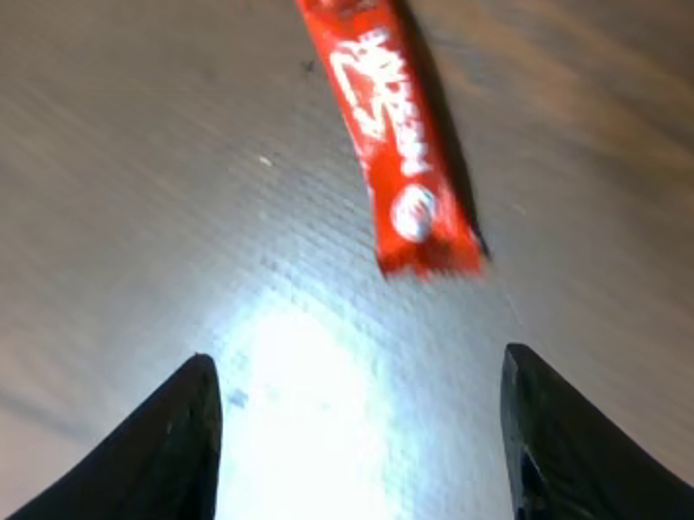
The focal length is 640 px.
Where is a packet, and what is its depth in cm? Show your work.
Location: (425, 235)
Edge pixels: (327, 68), (405, 42)
Size in the image = √((405 − 327)² + (68 − 42)²) = 82 px
Physical size ≈ 2.8 cm
Depth = focal length × physical size / size in the image = 640 × 2.8 / 82 = 21.9 cm
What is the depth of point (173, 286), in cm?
24.9
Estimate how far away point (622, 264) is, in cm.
19.4
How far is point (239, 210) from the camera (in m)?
0.239
